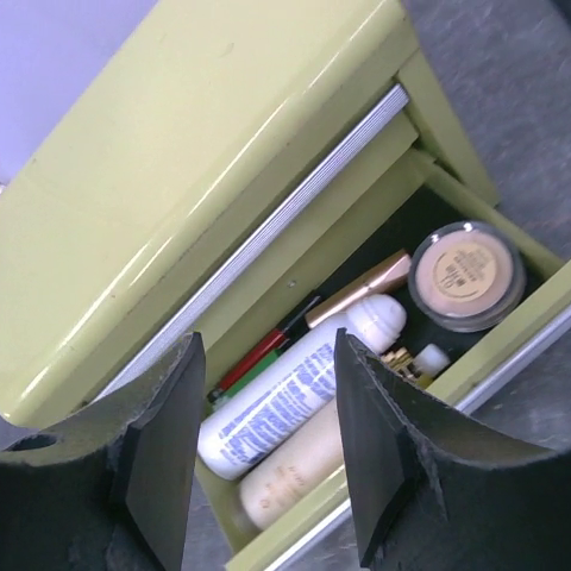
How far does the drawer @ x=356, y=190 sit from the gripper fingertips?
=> Approximately 172 millimeters
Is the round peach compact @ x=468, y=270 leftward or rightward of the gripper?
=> Right
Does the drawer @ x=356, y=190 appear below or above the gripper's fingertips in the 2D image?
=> Above
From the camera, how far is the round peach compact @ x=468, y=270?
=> Approximately 292 millimeters
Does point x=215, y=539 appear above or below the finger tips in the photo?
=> Below
